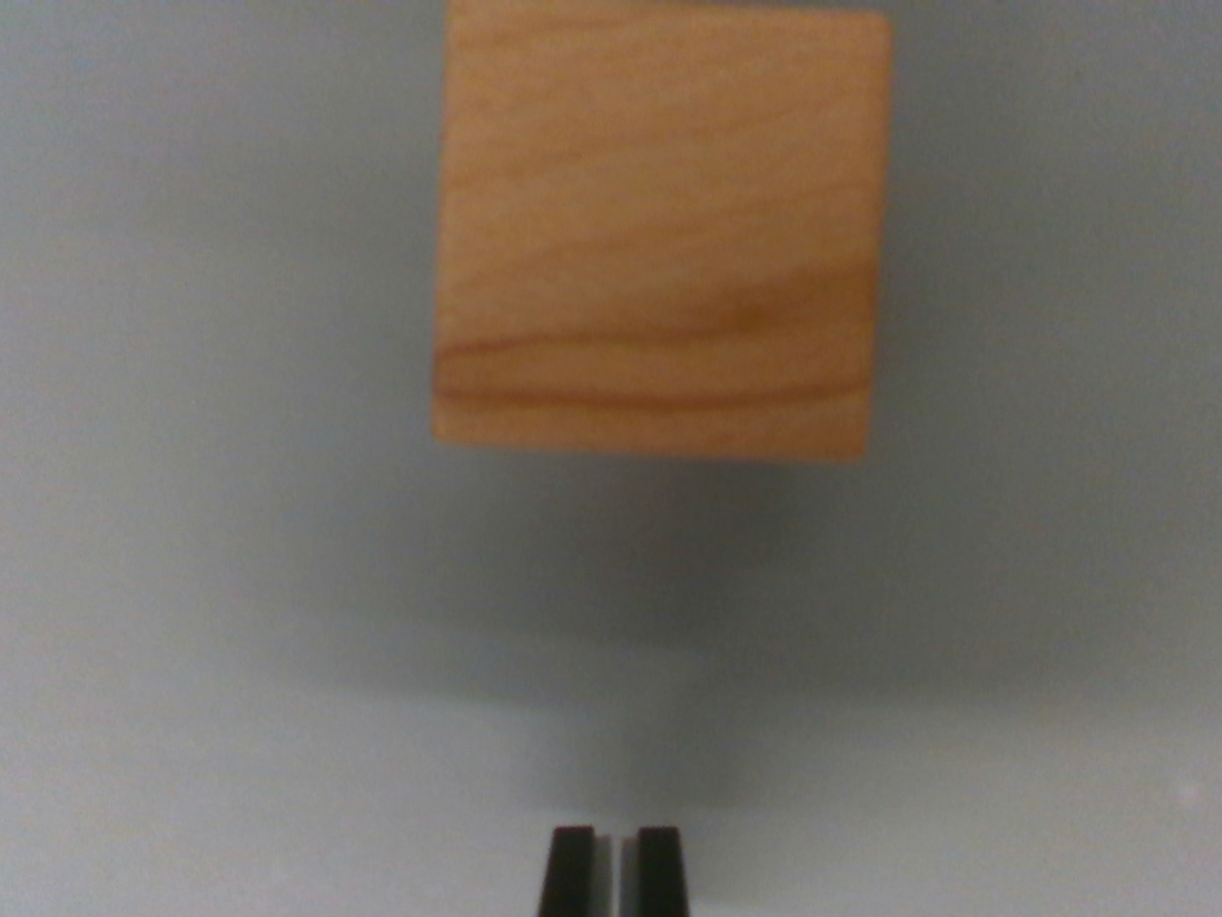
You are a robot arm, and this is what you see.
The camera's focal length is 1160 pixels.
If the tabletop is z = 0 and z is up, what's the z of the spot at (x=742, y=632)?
Approximately 0.0 cm.
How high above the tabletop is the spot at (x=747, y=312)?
Approximately 4.3 cm.
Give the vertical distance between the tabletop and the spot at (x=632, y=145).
Approximately 4.4 cm.
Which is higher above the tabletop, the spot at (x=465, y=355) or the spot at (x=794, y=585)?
The spot at (x=465, y=355).
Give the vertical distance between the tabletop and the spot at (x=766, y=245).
Approximately 4.4 cm.
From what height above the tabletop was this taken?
Approximately 15.8 cm.
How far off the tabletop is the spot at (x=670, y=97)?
Approximately 4.4 cm.
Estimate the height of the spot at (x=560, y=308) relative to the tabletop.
Approximately 4.3 cm.
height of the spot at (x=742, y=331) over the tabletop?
Approximately 4.3 cm.
